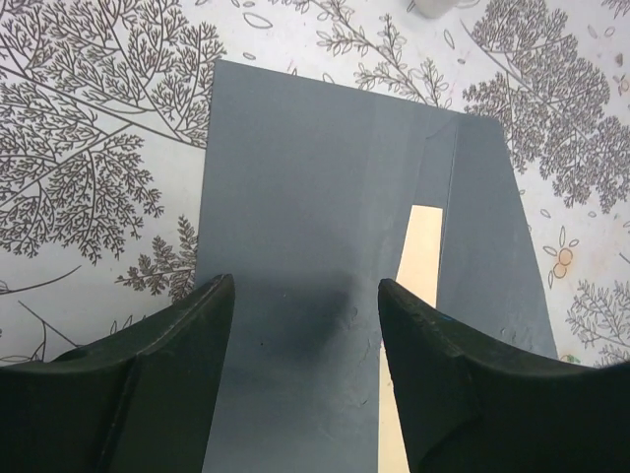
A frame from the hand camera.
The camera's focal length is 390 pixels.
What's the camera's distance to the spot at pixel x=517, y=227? I'd say 192 mm.
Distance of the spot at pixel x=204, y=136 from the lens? Depth: 146 mm.
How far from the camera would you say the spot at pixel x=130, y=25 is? Approximately 136 mm.
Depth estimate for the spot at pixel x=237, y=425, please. Somewhere near 162 mm.
